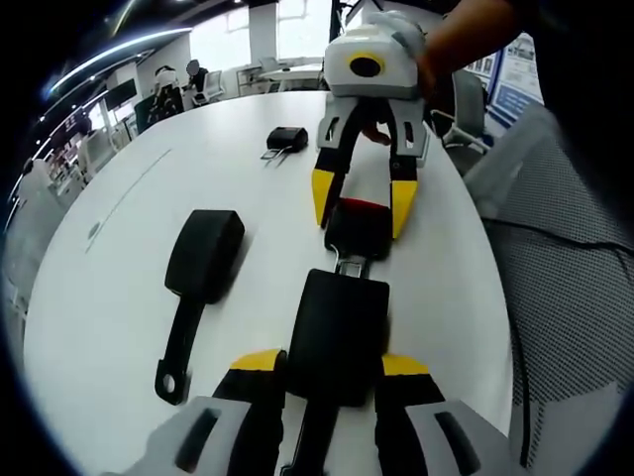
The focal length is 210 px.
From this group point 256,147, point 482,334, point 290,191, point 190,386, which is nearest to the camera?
point 190,386

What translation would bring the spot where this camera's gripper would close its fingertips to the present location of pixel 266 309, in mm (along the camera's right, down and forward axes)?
(-44, -19, 24)

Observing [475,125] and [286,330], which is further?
[475,125]

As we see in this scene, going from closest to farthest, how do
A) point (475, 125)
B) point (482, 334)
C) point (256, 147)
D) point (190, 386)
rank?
point (190, 386)
point (482, 334)
point (256, 147)
point (475, 125)

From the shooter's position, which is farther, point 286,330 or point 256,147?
point 256,147

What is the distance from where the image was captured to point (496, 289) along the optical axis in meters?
0.14

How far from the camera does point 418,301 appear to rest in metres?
0.14

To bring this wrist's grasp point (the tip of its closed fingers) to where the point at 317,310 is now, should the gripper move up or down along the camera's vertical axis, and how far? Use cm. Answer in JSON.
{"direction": "up", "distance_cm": 2.7}

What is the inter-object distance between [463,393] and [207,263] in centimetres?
20.4

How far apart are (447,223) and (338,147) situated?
132mm

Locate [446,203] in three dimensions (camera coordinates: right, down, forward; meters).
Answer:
(0.139, -0.057, 0.207)

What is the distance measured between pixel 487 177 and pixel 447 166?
0.228ft

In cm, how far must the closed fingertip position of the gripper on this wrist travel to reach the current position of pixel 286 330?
3.4

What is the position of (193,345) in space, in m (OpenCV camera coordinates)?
(-0.096, 0.067, 0.120)

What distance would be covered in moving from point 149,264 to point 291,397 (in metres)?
0.18

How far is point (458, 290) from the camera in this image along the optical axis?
147 mm

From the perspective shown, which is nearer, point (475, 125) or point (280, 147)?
point (280, 147)

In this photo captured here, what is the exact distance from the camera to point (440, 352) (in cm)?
12.0

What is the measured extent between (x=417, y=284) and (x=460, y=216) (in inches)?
4.39

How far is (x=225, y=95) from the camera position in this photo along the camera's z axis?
283.5 centimetres

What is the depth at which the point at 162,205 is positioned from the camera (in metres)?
0.21

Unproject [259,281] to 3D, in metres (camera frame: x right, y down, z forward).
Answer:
(-0.050, 0.021, 0.152)

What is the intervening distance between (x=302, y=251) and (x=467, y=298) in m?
0.14

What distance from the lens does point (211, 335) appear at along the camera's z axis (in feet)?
0.41

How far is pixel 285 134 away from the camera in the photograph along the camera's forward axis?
25.1 centimetres

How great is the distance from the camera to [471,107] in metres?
0.68

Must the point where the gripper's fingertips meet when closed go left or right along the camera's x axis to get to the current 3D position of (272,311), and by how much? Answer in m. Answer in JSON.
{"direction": "left", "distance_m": 0.040}
